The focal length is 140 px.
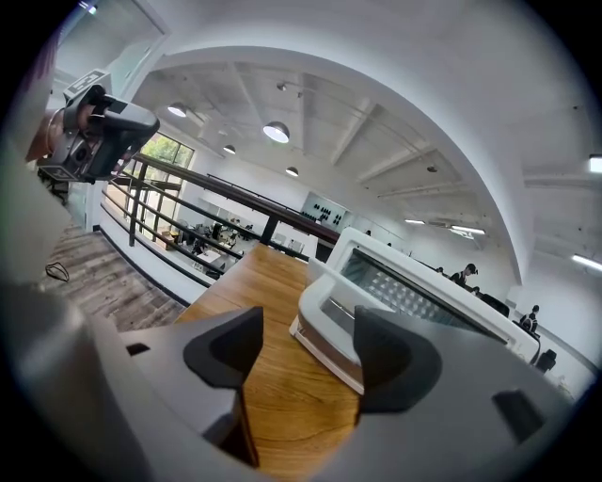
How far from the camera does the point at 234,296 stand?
323mm

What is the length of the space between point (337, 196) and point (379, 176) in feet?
6.074

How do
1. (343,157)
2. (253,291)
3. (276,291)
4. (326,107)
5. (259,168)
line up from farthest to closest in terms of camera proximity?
(259,168) > (343,157) > (326,107) > (276,291) > (253,291)

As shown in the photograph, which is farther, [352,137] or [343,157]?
[343,157]

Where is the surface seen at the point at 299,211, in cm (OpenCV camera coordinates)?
(-21.7, -116.0, 587.3)

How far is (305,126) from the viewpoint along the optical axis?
3780 millimetres

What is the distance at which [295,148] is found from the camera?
16.913 ft

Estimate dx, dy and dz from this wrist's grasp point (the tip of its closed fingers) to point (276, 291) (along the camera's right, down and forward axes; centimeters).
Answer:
(-8.3, 11.1, 32.0)

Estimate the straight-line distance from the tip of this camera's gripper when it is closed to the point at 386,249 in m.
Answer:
0.154

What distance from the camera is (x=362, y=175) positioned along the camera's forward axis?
5.315m

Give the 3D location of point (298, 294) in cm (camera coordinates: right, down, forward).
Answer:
(-2.1, 19.0, 47.1)

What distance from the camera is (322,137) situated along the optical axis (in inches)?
164.50

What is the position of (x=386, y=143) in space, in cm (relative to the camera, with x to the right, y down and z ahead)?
(212.2, -249.6, 300.9)

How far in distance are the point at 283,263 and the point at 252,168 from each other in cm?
609.4

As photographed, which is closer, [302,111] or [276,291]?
[276,291]

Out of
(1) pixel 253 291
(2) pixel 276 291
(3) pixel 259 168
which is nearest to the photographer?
(1) pixel 253 291

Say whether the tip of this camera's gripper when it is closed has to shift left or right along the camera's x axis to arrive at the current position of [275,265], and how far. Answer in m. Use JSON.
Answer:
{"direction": "left", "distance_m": 0.121}

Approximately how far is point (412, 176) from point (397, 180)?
27.81 inches

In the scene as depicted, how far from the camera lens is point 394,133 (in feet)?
8.229

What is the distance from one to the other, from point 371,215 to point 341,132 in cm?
365.2

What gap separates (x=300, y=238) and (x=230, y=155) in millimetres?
4738

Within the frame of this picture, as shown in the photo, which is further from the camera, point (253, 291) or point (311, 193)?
point (311, 193)

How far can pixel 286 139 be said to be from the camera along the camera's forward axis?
229.1 cm

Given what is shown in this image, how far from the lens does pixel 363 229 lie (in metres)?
5.984

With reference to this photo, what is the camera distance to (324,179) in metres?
5.603

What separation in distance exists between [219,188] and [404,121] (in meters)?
3.520

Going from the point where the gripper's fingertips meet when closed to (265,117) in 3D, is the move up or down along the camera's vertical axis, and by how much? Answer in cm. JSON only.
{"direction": "up", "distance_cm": 404.3}
